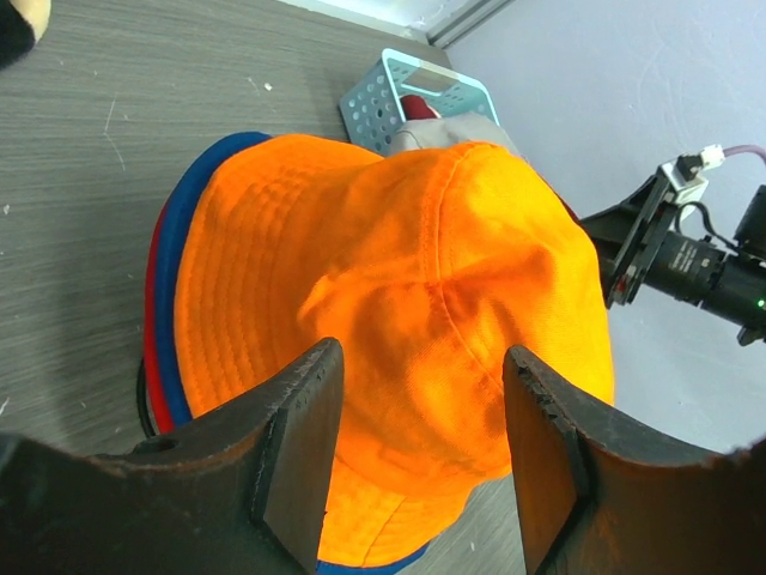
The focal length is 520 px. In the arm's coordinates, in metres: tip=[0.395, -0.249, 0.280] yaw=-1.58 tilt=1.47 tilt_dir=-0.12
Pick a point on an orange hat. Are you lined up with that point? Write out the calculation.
Orange hat: at (412, 254)
Where the gripper would land, going straight down: (99, 477)
Error right in the image ≈ 0.016 m
Error up in the image ≈ 0.052 m
Image right, in the arm's axes = (cos(yaw), sin(yaw)) = (cos(-1.58), sin(-1.58)) = (-0.009, -1.000)
Image up, in the arm's axes = (-sin(yaw), cos(yaw)) = (1.000, -0.009)
Move = error right · image right + error up · image up = 0.016 · (-0.009, -1.000) + 0.052 · (1.000, -0.009) = (0.052, -0.016) m
Target = tip + move = (0.395, -0.249) + (0.052, -0.016) = (0.447, -0.265) m
Length of the move = √(0.052² + (-0.016)²) = 0.054 m
Lined up (within 0.02 m)? 0.054 ≥ 0.02, so no
